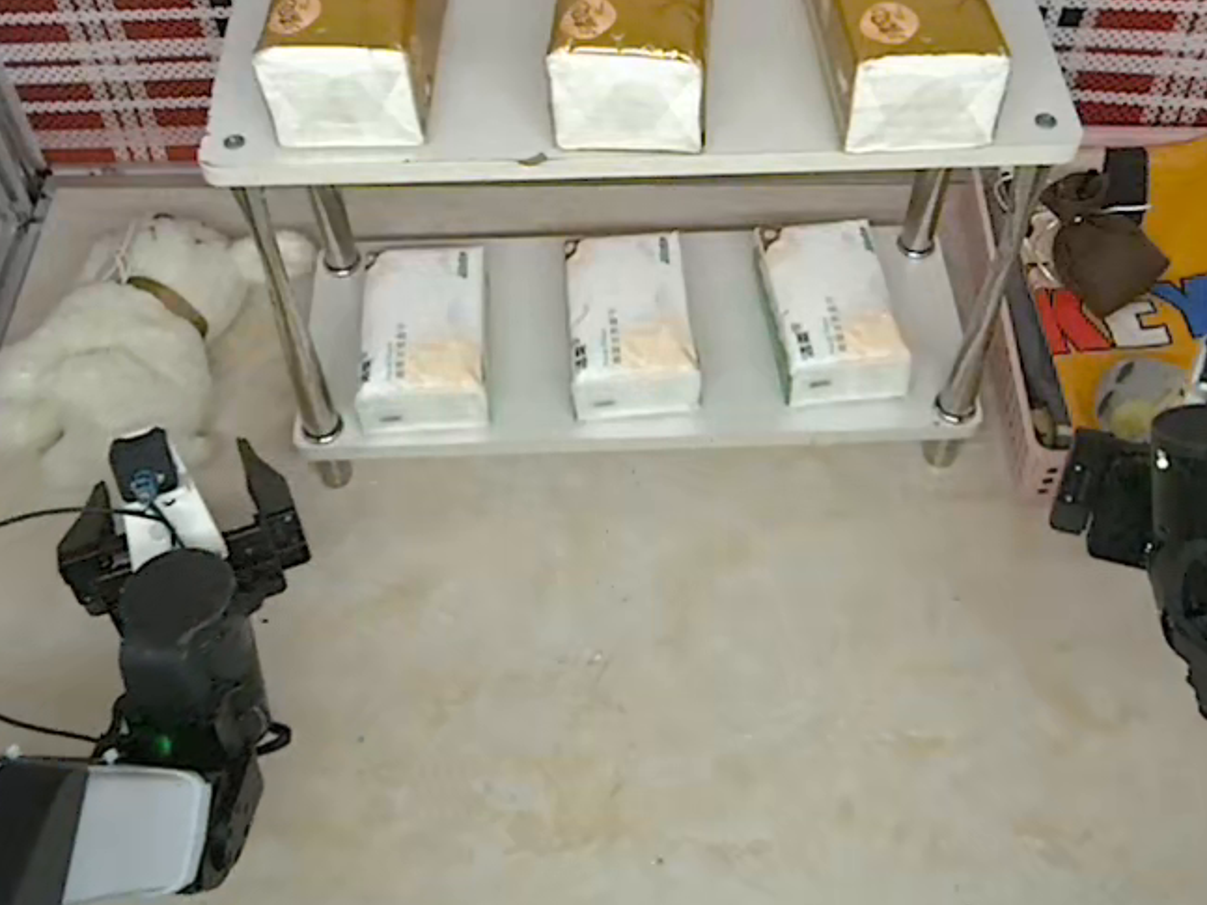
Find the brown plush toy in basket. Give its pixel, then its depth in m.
(1105, 258), 1.044 m
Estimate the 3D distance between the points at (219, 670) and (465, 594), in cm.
28.4
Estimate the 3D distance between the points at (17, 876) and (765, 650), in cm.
57.9
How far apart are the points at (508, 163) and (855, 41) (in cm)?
20.1
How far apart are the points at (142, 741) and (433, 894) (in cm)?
22.8
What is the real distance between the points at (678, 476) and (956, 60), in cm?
43.3
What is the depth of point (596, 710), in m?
0.930
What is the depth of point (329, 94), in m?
0.726
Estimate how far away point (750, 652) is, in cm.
94.8
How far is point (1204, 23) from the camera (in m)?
1.176
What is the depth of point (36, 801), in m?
0.484
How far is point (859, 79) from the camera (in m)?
0.715
